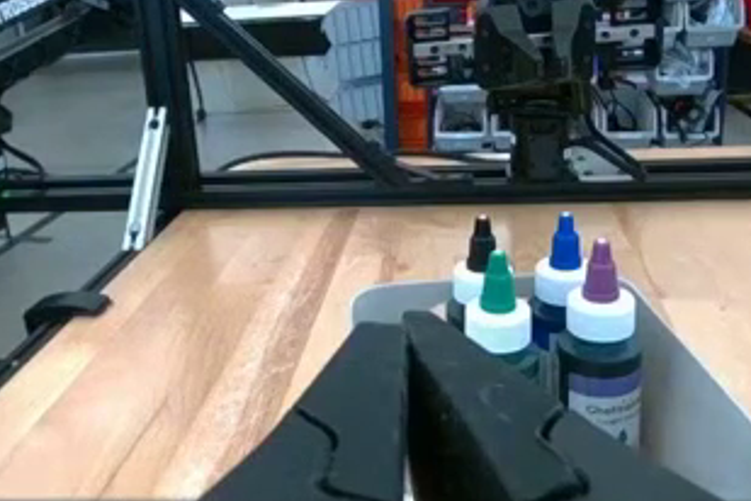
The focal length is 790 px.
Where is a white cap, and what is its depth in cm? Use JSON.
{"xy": [511, 331], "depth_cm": 32.2}
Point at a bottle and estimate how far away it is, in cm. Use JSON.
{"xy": [599, 358], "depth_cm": 32.5}
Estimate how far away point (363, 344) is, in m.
0.09
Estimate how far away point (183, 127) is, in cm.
78.9
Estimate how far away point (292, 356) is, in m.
0.51
